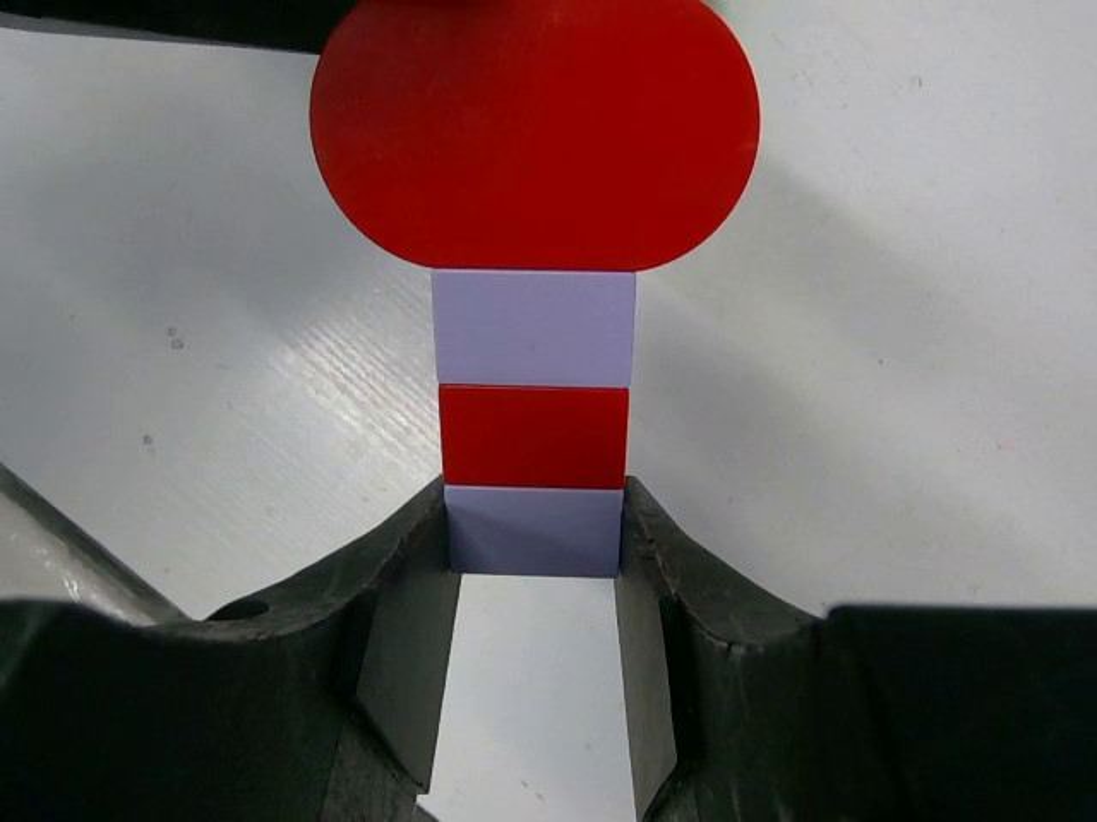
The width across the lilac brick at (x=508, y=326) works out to 0.8 in.
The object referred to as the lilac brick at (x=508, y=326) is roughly 1.3 in long.
